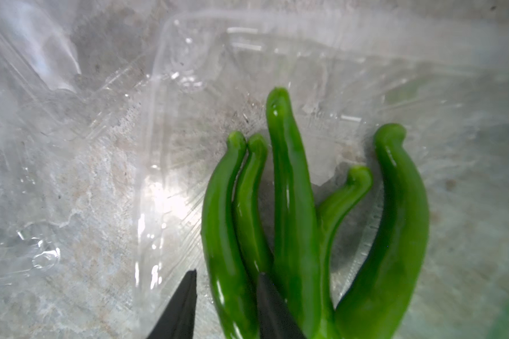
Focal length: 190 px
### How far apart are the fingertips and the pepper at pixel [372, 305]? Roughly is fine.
6 cm

